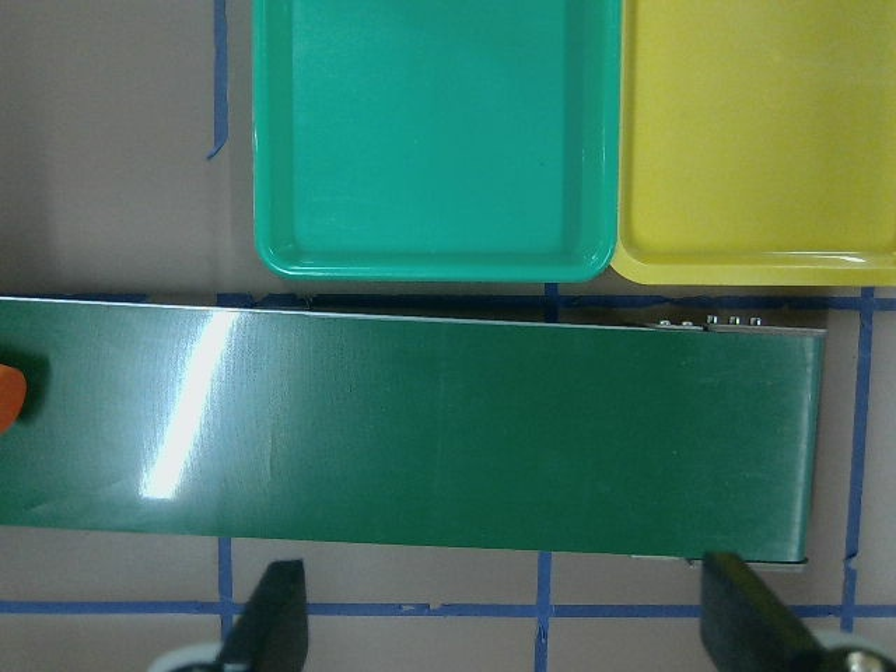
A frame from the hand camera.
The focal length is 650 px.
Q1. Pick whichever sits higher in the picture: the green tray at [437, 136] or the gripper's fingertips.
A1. In the picture, the green tray at [437, 136] appears higher than the gripper's fingertips.

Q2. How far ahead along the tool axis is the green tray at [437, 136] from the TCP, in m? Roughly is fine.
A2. 0.33 m forward.

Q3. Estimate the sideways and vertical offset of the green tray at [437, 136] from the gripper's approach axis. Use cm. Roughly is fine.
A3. Move 2 cm to the left and 17 cm up.

